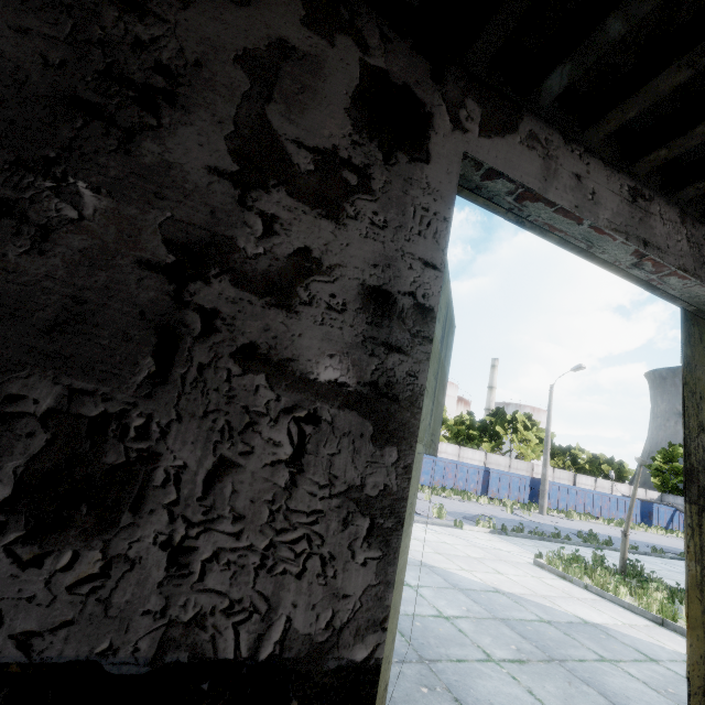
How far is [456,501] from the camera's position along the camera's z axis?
20.6 metres

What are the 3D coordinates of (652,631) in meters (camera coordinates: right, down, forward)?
(5.41, 5.03, 6.36)

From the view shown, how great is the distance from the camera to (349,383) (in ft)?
5.42

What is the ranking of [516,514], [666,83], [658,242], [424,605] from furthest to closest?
[516,514] > [424,605] > [658,242] > [666,83]

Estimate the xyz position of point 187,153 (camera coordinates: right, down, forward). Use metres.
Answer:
(-0.72, -0.87, 1.54)

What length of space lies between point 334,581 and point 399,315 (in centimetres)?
124

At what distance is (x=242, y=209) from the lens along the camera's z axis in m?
1.59

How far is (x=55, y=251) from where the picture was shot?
131 centimetres

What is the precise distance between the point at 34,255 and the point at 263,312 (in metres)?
0.83

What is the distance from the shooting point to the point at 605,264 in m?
2.90

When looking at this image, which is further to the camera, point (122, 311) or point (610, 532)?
point (610, 532)

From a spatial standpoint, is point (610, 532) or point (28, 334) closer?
point (28, 334)

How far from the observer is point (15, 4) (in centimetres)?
139

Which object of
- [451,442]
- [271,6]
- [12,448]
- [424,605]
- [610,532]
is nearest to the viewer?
[12,448]

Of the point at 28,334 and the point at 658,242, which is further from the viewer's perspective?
the point at 658,242

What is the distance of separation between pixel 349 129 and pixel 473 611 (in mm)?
6696

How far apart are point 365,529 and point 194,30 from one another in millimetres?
2423

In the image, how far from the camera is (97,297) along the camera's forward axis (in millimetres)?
1336

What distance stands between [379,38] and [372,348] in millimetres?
1833

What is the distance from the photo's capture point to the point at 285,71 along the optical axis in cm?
178

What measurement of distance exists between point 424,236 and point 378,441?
1.13 meters

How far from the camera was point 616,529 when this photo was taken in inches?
970

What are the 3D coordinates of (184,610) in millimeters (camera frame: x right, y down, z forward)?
(-613, 943, 1287)
